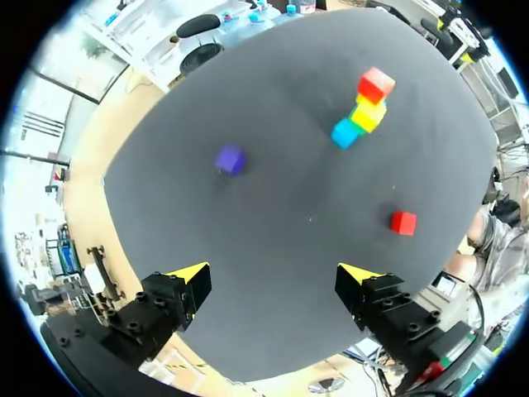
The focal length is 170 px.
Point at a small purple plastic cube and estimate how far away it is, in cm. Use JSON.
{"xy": [230, 161], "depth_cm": 23.8}
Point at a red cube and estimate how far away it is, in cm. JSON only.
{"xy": [402, 221], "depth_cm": 20.0}
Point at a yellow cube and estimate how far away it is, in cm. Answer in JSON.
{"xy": [368, 115], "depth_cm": 15.7}
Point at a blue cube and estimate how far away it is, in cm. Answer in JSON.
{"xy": [345, 131], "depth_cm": 21.7}
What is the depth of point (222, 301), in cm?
26.4
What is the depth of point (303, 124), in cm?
25.5
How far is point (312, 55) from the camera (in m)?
0.257
